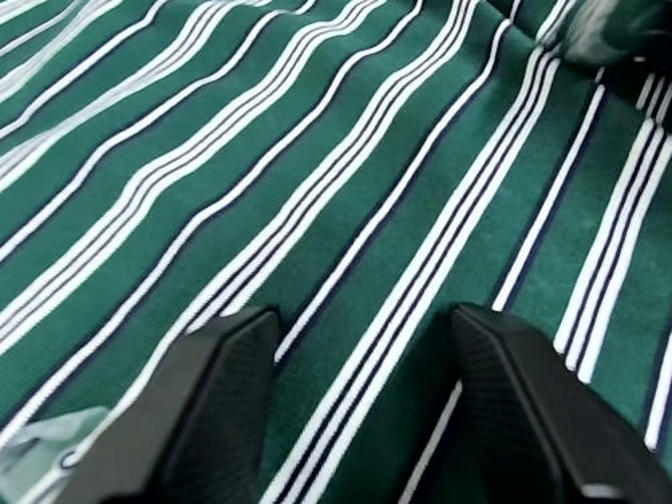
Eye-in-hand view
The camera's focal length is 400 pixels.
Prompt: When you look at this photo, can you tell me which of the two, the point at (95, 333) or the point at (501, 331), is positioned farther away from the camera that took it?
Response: the point at (95, 333)

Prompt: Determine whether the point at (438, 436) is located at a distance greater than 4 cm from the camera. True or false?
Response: true

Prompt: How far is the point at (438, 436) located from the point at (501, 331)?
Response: 3.0 cm

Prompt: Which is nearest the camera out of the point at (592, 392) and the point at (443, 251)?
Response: the point at (592, 392)

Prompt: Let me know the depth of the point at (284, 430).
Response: 8.6 cm

